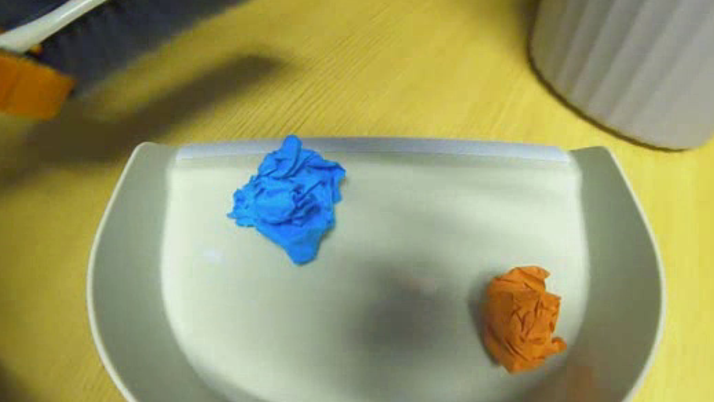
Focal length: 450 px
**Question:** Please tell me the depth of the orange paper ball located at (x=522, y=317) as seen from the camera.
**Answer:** 14.0 cm

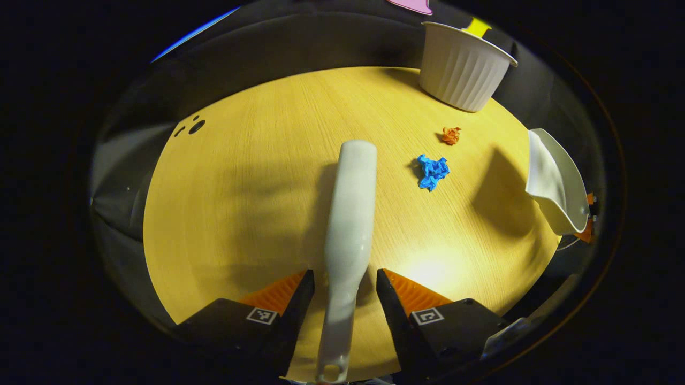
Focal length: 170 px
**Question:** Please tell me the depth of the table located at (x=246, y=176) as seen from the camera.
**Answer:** 19.8 cm

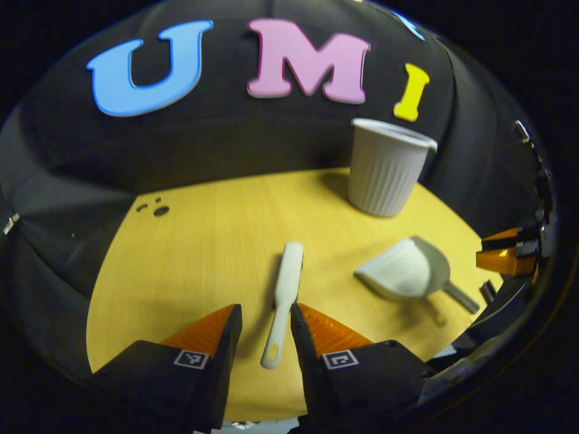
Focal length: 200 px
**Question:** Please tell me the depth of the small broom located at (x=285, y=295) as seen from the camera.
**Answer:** 24.6 cm

